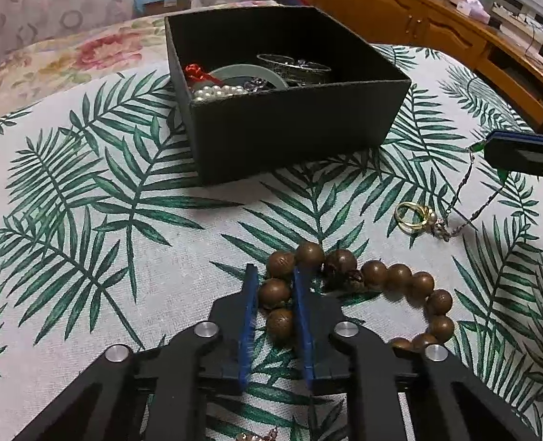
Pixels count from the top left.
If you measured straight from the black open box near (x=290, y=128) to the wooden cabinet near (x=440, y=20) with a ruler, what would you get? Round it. Looks like 138 centimeters.
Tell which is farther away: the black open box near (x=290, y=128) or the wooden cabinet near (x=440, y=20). Looks like the wooden cabinet.
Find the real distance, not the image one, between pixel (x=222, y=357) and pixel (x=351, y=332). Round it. ~4 centimeters
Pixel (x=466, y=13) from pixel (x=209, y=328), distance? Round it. My estimate is 151 centimeters.
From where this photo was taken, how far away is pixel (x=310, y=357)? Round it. 7 centimeters or so.
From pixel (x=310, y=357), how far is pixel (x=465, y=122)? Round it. It comes to 27 centimeters.
